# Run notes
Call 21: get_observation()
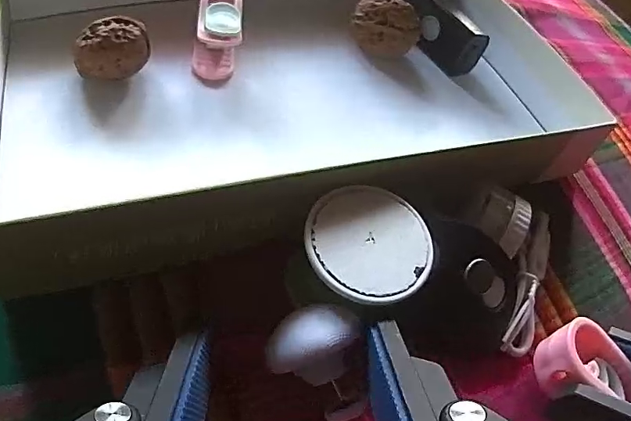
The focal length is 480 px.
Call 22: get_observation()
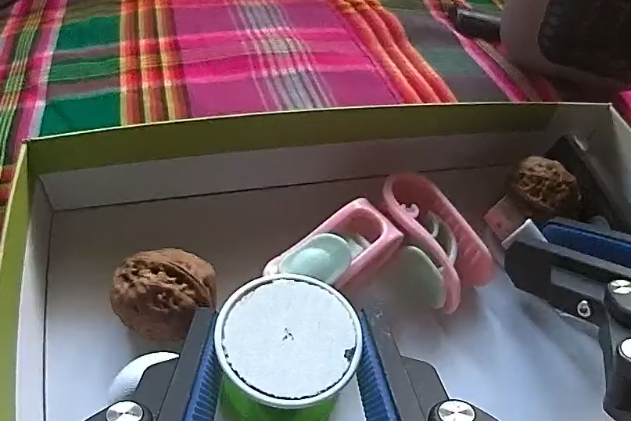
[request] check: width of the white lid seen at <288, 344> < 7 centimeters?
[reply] Yes.
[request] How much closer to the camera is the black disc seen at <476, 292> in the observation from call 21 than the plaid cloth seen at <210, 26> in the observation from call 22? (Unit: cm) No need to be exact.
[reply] 12 centimeters.
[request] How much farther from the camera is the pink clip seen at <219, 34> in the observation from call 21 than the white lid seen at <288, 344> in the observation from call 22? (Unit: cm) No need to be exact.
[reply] 7 centimeters.
